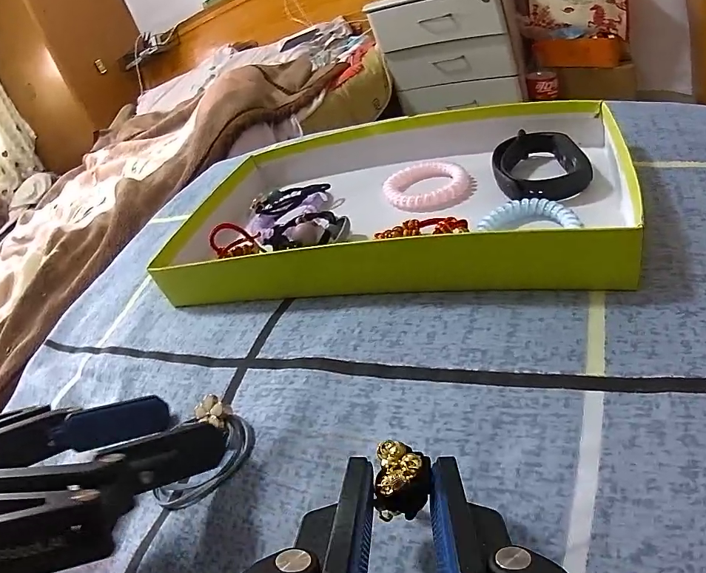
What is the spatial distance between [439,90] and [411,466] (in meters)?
1.358

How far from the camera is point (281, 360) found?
0.672 feet

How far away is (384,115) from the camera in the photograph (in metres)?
1.369

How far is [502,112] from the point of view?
0.275 metres

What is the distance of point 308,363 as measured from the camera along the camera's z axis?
0.639ft

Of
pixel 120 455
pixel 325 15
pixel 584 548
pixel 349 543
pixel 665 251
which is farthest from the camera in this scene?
pixel 325 15

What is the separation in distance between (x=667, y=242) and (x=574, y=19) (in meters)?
1.436

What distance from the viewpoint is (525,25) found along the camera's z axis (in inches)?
49.00

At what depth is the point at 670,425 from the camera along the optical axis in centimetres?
11.5

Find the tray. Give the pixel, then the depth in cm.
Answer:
(401, 276), 20.4 cm

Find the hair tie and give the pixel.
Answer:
(223, 454)

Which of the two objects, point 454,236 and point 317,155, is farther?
point 317,155

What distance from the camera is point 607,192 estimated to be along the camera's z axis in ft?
0.716

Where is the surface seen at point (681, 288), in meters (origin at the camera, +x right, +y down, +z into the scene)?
(0.135, -0.004, 0.154)

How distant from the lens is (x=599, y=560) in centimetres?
9.5

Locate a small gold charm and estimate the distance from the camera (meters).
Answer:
[397,472], 0.104 meters

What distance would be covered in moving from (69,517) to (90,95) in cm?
242.7

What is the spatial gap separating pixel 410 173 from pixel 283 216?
0.288 ft

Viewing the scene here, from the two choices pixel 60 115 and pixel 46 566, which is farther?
pixel 60 115

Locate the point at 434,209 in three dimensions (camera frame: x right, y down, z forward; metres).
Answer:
(0.045, -0.044, 0.254)
